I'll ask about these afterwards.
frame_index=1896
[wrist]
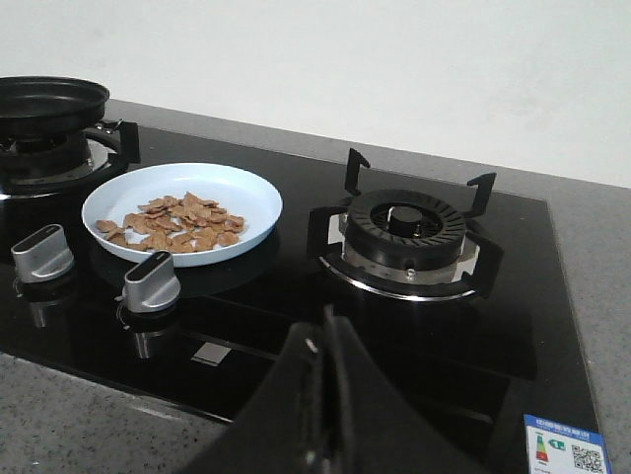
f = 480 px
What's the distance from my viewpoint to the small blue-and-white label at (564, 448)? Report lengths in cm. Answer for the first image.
I'd say 28.7 cm.

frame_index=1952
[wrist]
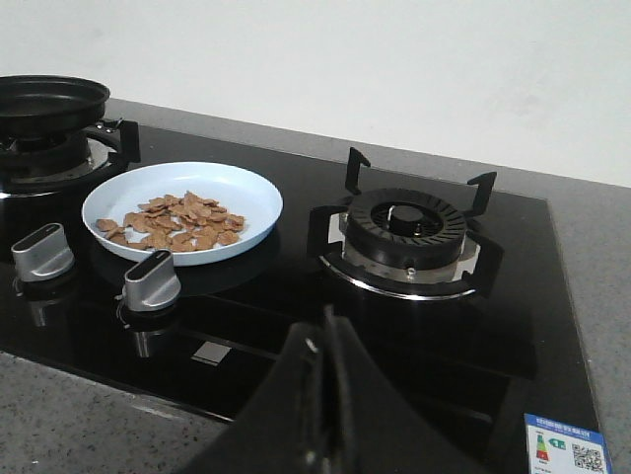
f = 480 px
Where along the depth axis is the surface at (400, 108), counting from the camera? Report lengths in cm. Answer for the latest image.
Around 69.8 cm.

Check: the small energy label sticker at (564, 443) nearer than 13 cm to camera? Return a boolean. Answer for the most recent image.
false

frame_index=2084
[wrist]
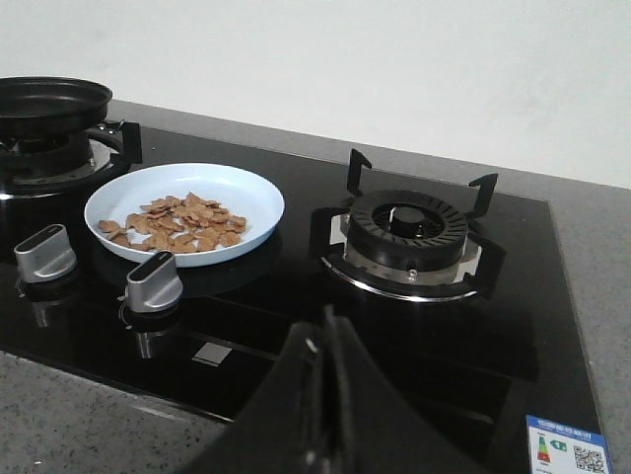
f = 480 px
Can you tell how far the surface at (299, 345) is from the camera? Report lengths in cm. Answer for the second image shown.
Around 9.8 cm.

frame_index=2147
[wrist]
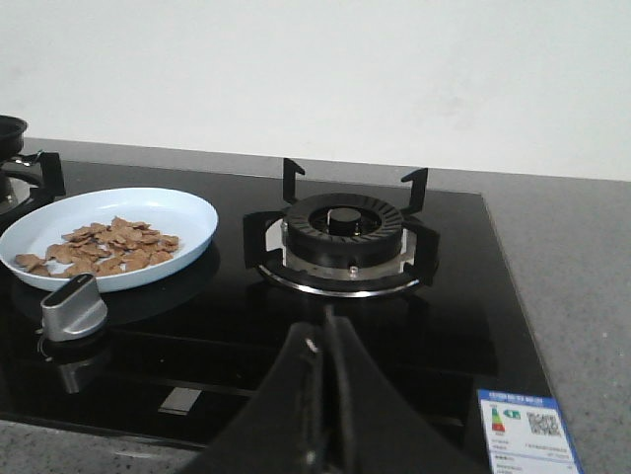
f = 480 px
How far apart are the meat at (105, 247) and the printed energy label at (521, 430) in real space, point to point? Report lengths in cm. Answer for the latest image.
Looks like 35.8 cm.

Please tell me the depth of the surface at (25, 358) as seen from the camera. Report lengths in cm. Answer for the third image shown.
I'd estimate 32.0 cm.

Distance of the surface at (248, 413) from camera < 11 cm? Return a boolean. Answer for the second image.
true

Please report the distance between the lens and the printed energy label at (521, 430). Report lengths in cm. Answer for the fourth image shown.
Maybe 27.3 cm.

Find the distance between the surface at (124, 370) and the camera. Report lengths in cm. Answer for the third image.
Looks like 31.5 cm.

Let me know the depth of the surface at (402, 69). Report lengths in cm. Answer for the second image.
I'd estimate 67.0 cm.

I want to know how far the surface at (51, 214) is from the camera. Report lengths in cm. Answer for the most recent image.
I'd say 47.7 cm.

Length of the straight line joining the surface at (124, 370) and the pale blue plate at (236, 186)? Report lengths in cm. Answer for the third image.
The distance is about 25.8 cm.

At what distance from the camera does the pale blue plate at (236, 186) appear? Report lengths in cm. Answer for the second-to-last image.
The camera is 53.1 cm from the pale blue plate at (236, 186).

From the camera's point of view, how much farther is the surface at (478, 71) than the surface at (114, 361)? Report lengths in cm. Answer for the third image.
Looks like 32.4 cm.

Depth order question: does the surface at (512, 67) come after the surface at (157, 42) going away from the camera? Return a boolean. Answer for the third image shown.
false

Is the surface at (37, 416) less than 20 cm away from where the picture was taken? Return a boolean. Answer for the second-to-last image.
false

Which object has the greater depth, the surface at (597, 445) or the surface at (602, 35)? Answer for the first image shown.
The surface at (602, 35).

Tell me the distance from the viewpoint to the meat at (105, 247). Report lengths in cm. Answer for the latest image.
43.8 cm from the camera.

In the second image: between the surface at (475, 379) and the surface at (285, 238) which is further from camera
The surface at (285, 238) is deeper.

